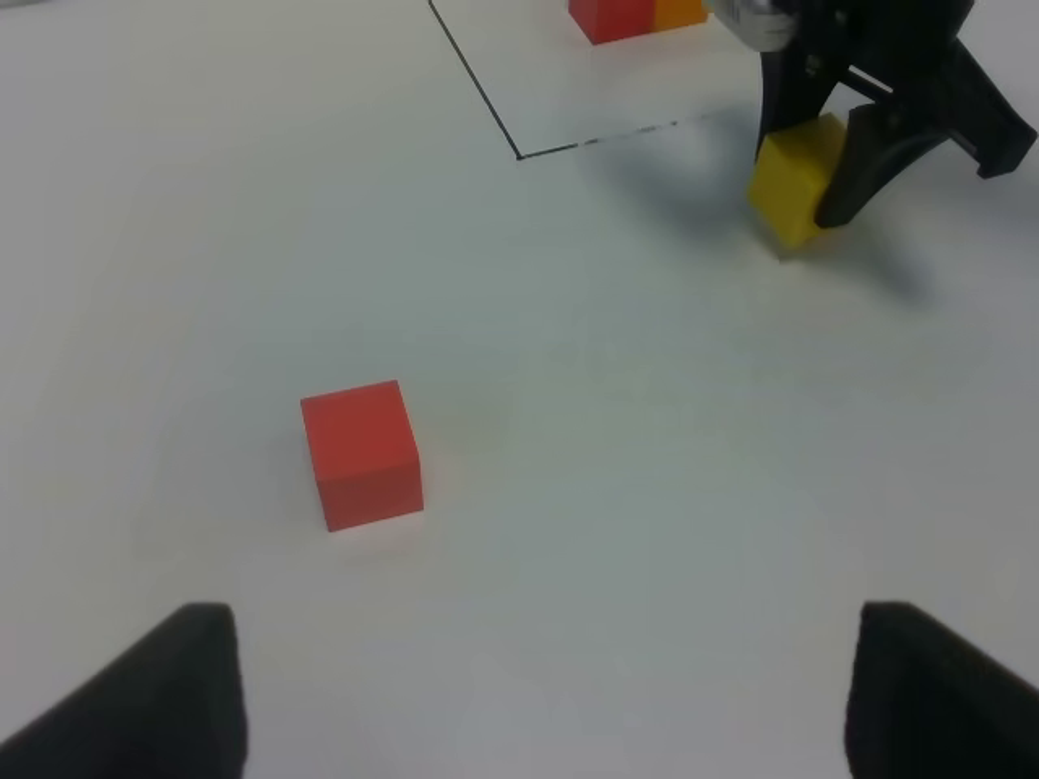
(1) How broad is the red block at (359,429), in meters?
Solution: 0.039 m, roughly.
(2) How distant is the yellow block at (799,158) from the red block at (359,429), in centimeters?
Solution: Just about 24.2 cm.
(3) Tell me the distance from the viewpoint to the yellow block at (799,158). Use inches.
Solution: Depth: 18.2 in.
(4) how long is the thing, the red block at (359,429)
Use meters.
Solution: That's around 0.054 m.
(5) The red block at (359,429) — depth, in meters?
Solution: I'd say 0.386 m.
